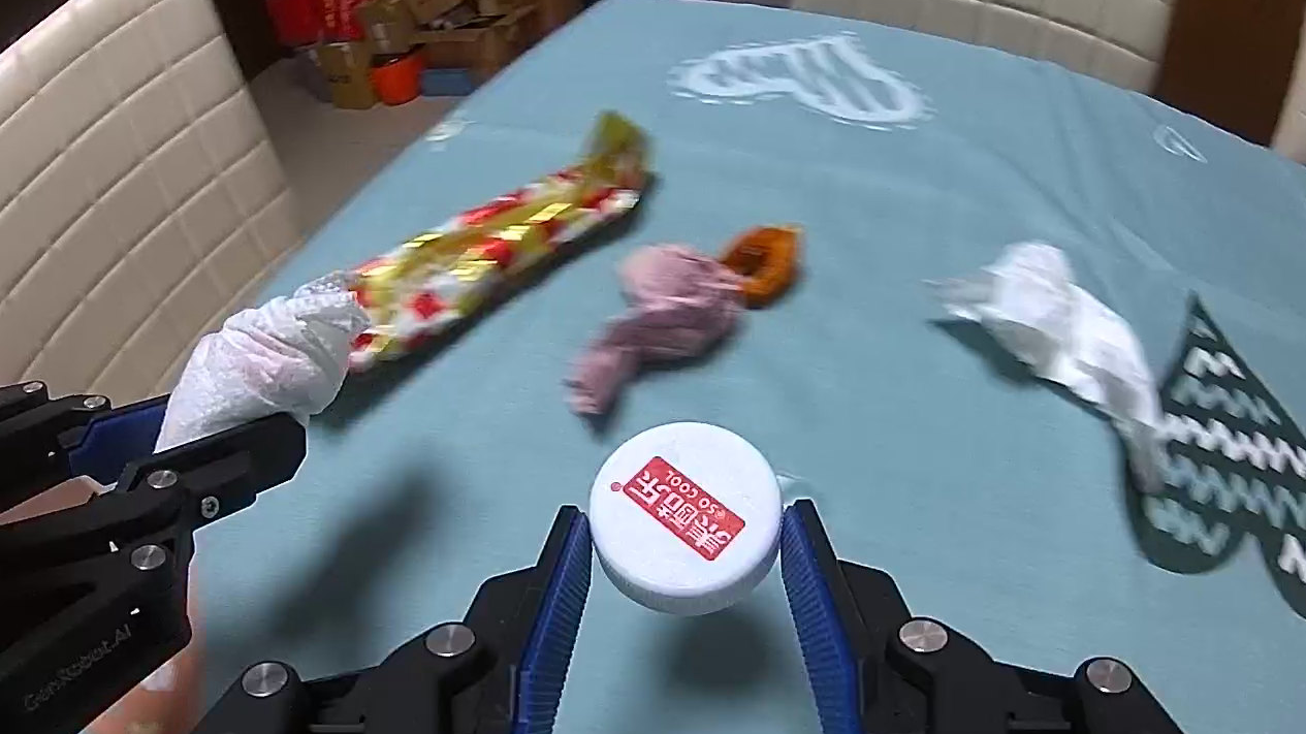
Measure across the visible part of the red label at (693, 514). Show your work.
Real size ≈ 2.3 cm
Endpoints: (640, 471), (729, 543)
Apparent size = √((729 − 640)² + (543 − 471)²) = 114 px
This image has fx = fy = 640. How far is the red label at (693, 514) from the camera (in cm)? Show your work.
Depth = focal length × real size / apparent size = 640 × 2.3 / 114 = 12.9 cm
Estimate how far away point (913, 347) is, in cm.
23.4
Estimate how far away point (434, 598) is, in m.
0.177
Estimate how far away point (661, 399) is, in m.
0.224
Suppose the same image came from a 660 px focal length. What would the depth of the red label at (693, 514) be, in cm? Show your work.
Depth = focal length × real size / apparent size = 660 × 2.3 / 114 = 13.3 cm
